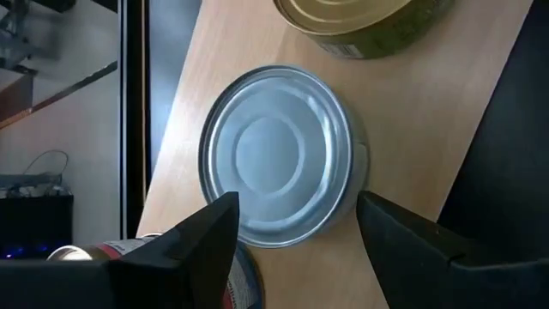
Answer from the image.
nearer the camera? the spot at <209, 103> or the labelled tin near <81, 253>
the labelled tin near <81, 253>
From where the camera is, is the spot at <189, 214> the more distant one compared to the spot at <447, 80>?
yes
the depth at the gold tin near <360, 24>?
11.3 centimetres
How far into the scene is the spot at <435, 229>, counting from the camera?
7.4 centimetres
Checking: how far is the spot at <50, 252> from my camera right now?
215.8 centimetres
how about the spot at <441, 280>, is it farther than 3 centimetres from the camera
yes
